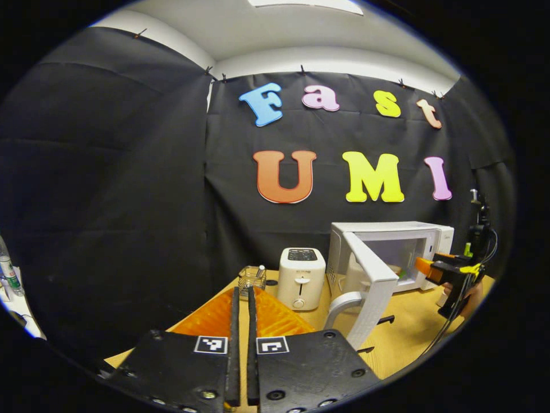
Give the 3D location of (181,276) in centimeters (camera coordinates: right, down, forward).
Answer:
(-41.3, 36.7, 69.8)

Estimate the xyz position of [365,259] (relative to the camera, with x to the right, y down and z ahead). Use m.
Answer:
(0.126, 0.080, 0.219)

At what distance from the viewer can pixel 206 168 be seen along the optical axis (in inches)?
34.77

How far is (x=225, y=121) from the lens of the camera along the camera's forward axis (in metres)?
0.906

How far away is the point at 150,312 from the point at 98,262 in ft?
1.132

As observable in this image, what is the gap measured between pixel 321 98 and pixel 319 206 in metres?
0.720

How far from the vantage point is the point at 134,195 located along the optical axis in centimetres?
52.7

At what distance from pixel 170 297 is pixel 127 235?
0.382m

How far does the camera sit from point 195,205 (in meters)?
0.792

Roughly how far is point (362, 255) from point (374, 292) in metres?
0.102

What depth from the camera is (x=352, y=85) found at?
0.858 meters

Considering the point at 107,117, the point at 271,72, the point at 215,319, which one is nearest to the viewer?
the point at 215,319

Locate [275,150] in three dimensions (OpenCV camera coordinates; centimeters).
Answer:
(0.8, -31.8, 88.2)

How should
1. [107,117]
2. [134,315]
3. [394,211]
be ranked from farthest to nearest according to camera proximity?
[394,211] > [134,315] > [107,117]

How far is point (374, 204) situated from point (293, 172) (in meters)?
0.441

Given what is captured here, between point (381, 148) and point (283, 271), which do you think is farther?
point (381, 148)

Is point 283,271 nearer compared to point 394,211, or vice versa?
point 283,271

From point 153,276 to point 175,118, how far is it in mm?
804

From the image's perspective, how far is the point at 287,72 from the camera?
35.60 inches

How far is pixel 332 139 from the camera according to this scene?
2.847 feet

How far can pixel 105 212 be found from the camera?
424 millimetres

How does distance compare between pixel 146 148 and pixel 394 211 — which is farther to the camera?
pixel 394 211

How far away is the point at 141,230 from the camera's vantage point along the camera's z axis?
54.9 centimetres
